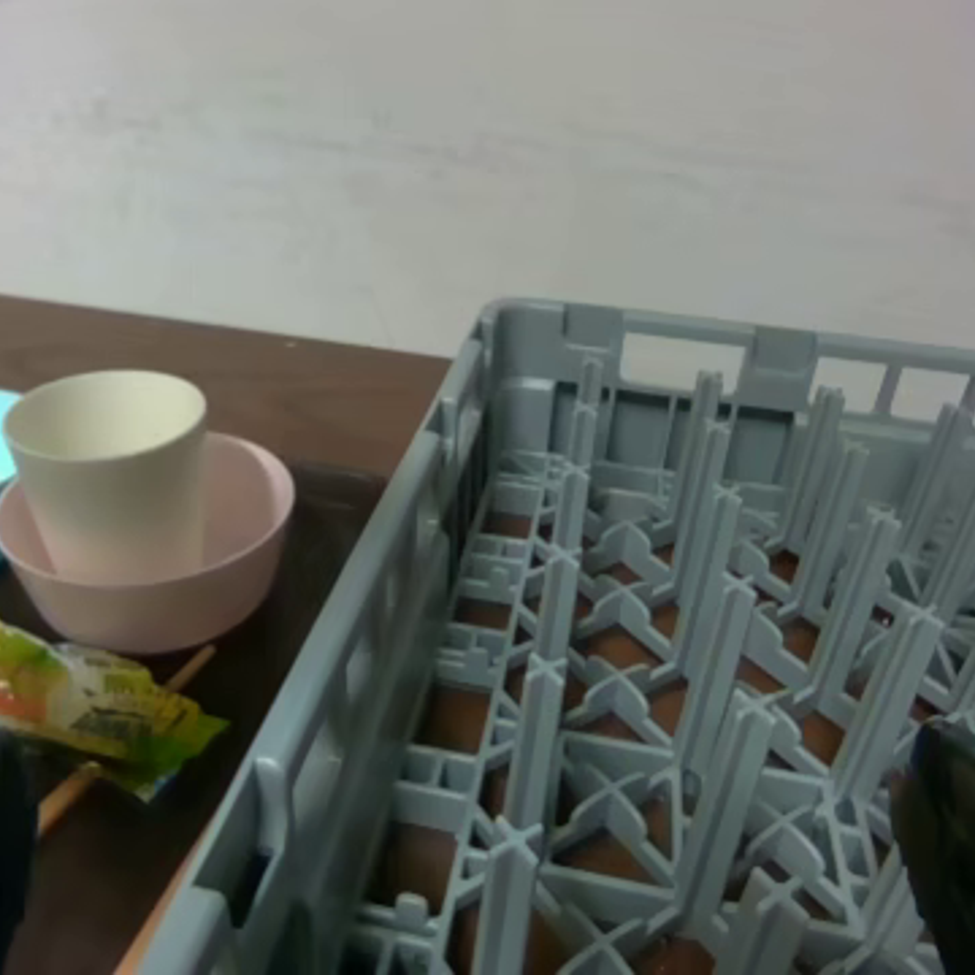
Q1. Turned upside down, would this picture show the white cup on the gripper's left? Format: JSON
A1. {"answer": "no"}

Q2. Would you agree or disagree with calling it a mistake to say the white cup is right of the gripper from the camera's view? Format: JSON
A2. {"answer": "agree"}

